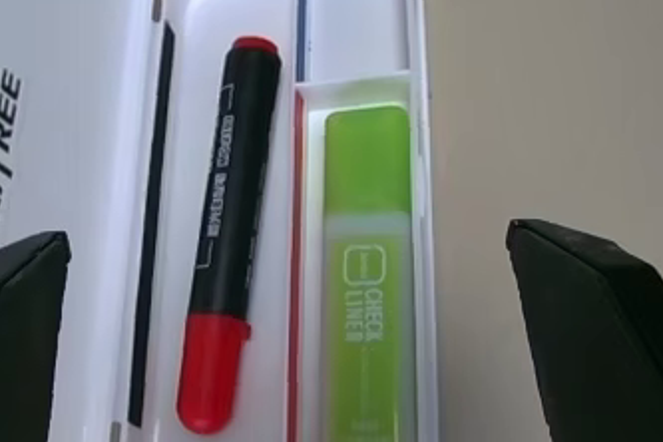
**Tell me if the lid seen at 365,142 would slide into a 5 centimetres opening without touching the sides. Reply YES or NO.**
YES.

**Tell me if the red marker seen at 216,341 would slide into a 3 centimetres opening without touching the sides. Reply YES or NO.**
YES.

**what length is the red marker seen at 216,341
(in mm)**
125 millimetres.

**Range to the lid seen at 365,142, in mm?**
248 millimetres.

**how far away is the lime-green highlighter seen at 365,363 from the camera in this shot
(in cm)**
22.7 centimetres.

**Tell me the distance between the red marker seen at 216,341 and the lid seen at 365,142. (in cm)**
7.8 centimetres.

